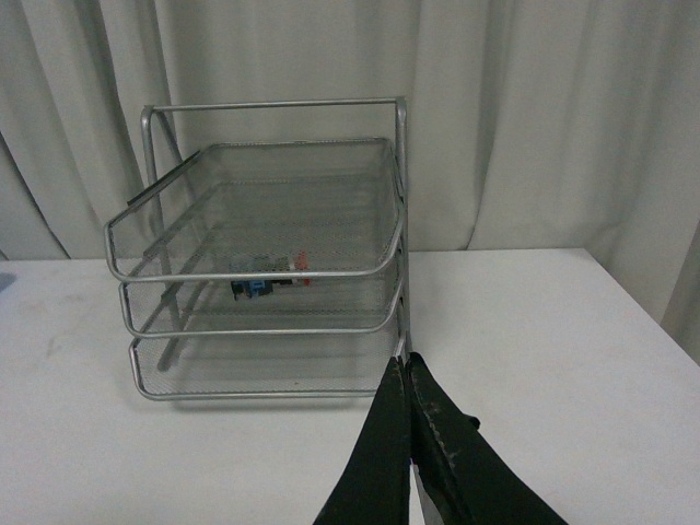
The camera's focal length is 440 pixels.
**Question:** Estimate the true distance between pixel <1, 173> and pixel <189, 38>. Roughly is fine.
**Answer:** 0.37 m

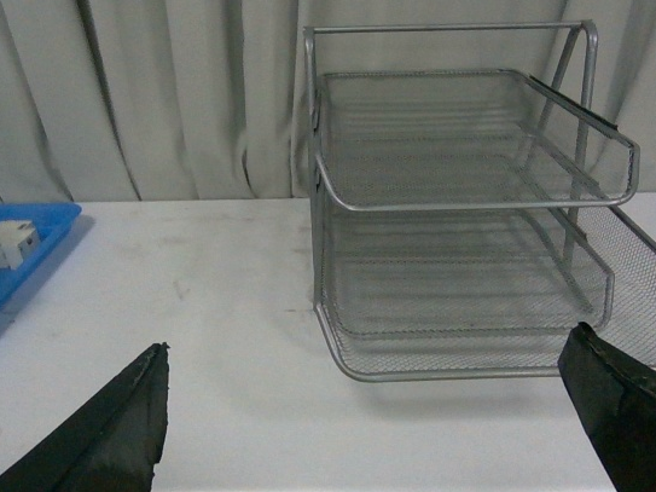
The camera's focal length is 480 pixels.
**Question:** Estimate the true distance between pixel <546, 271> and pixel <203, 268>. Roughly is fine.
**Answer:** 0.40 m

